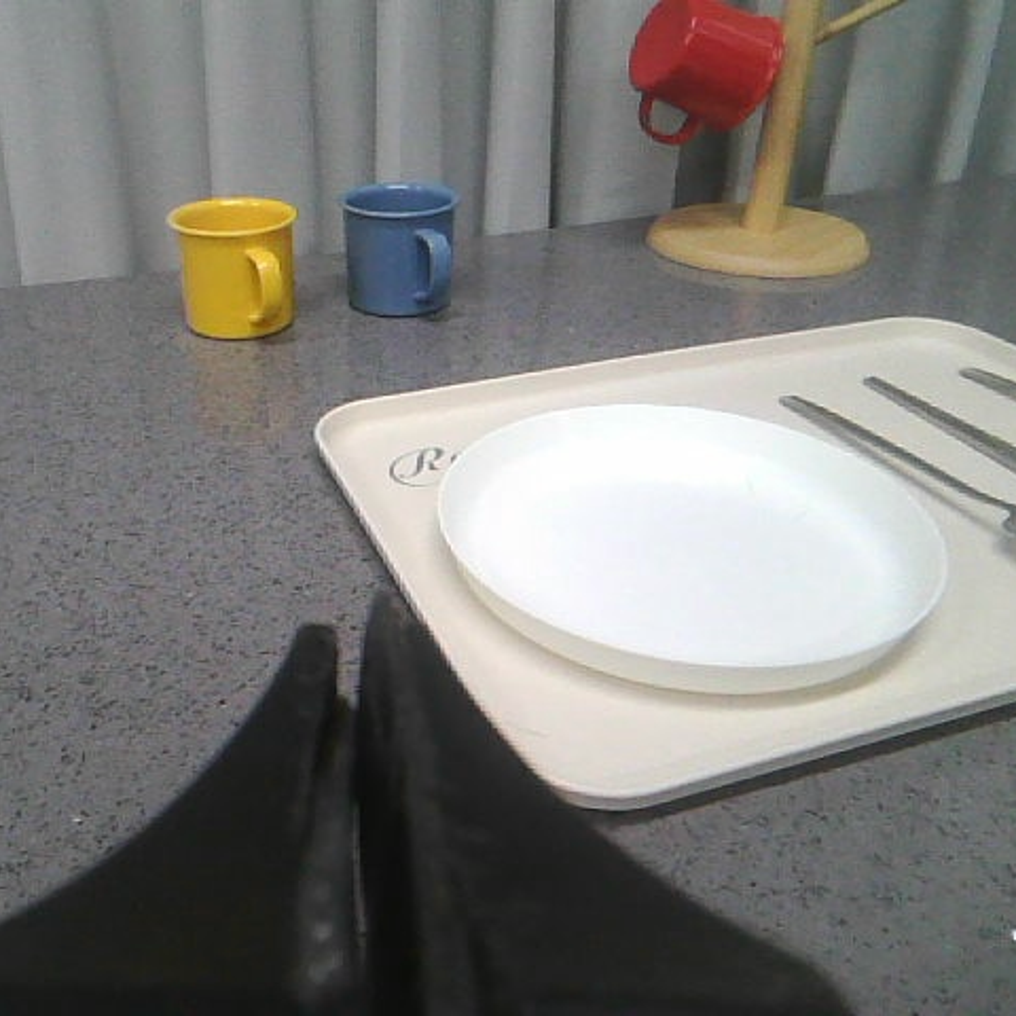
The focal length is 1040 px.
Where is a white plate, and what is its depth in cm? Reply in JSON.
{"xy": [669, 545], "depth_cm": 41.1}
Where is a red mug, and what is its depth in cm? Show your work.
Location: (701, 58)
Endpoints: (629, 71), (775, 71)
Size in pixels = 775 - 629 = 146 px
Real size ≈ 9.1 cm
Distance from the camera = focal length · real size / size in pixels = 1040 · 9.1 / 146 = 64.8 cm
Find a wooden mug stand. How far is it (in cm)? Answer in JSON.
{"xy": [763, 238], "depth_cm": 74.6}
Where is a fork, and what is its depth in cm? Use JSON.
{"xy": [820, 413], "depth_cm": 51.3}
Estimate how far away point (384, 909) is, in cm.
8.9
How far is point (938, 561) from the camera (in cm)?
36.6
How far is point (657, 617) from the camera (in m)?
0.370
